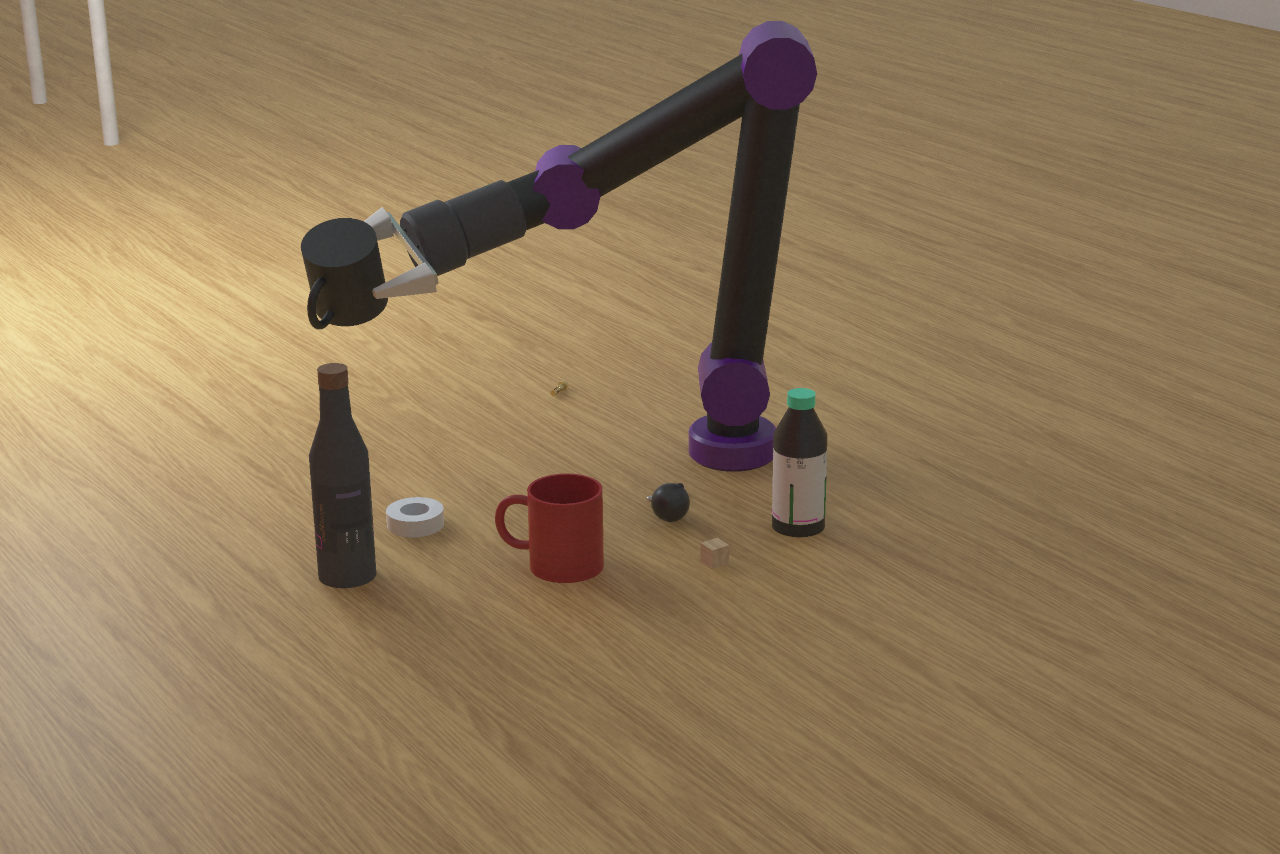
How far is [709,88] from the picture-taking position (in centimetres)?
223.6

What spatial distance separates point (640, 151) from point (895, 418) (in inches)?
18.77

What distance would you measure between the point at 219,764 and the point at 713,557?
579 millimetres

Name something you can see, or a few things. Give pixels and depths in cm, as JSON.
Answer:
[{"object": "mug", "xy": [560, 527], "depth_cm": 207.9}, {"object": "cube", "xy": [714, 553], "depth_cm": 212.5}]

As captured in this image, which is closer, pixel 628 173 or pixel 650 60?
pixel 628 173

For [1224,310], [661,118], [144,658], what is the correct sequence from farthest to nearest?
[1224,310] > [661,118] > [144,658]

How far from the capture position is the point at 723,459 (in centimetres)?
234.9

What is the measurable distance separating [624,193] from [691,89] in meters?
1.143

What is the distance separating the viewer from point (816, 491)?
218.2 cm

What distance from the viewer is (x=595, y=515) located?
6.864ft

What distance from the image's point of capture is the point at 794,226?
321.8cm

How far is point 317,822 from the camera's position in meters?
1.709

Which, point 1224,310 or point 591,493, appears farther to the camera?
point 1224,310

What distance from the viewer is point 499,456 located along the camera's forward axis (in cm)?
240.3

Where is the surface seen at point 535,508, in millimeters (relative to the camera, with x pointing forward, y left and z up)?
(2085, 107, -83)

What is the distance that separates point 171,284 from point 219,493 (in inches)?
29.88

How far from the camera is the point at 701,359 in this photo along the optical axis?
93.81 inches

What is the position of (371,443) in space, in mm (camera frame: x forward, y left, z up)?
(2442, 321, -20)
